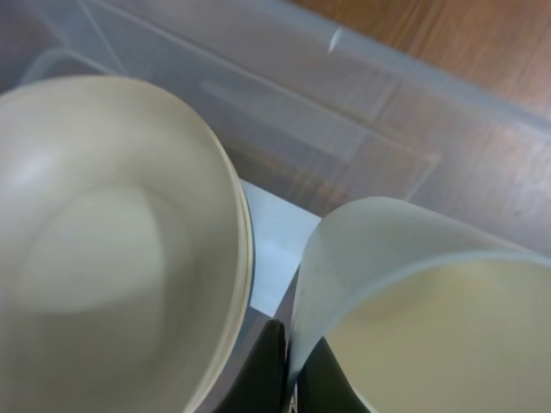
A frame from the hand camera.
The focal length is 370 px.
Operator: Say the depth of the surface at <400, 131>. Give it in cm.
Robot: Close to 25.8 centimetres.
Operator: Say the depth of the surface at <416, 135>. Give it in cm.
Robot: Close to 25.6 centimetres.
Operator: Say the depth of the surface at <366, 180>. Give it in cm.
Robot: Close to 25.3 centimetres.
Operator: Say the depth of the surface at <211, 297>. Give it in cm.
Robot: Close to 19.0 centimetres.
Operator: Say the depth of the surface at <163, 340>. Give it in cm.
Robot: Close to 21.2 centimetres.
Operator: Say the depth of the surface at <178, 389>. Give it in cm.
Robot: Close to 16.8 centimetres.
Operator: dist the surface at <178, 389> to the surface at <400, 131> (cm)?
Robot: Around 20.8 centimetres, point to point.
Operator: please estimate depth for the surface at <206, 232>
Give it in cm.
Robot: The depth is 20.4 centimetres.
